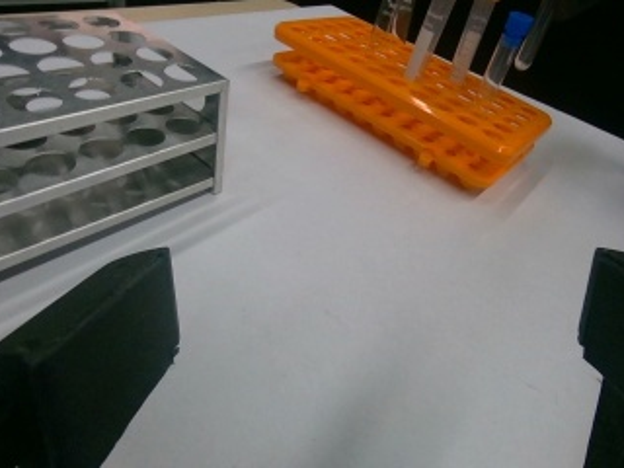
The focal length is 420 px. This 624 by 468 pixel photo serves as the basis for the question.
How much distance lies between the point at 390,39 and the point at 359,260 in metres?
0.249

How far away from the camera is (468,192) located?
33.2 cm

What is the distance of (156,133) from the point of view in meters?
0.219

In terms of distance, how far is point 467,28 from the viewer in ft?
1.127

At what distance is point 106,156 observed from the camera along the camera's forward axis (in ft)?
0.657

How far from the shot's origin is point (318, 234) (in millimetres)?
260

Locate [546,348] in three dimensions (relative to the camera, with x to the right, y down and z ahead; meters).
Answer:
(0.132, 0.064, 0.228)

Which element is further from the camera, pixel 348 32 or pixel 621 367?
pixel 348 32

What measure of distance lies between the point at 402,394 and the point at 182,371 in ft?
0.320

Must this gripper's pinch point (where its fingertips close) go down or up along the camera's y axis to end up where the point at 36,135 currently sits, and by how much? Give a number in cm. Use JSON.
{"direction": "up", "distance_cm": 4.5}

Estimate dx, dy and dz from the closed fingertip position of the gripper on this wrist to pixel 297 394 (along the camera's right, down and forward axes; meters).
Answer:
(-0.023, 0.061, 0.069)

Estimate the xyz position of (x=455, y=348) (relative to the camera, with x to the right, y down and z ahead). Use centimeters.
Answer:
(7.5, 6.0, 21.7)

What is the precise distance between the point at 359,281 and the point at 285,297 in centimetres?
4.5

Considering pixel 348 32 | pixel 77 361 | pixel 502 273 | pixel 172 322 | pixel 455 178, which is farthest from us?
pixel 348 32

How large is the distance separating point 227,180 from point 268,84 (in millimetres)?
159

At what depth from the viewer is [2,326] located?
180 millimetres

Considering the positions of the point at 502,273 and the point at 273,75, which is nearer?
the point at 502,273

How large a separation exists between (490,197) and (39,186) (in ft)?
0.975

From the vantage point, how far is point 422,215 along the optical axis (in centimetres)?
29.6

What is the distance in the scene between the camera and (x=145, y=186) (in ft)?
0.751

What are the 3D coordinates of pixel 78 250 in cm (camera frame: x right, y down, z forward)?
(-11.5, 0.8, 21.7)

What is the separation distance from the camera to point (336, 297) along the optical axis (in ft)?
0.742

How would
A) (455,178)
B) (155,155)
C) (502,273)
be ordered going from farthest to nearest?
1. (455,178)
2. (502,273)
3. (155,155)

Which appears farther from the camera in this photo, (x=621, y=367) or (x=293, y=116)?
(x=293, y=116)

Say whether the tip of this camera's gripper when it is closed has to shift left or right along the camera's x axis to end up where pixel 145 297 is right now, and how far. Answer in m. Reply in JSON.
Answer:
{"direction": "left", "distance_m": 0.047}

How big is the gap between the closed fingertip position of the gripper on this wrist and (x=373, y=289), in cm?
12.6

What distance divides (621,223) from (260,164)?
0.308 m
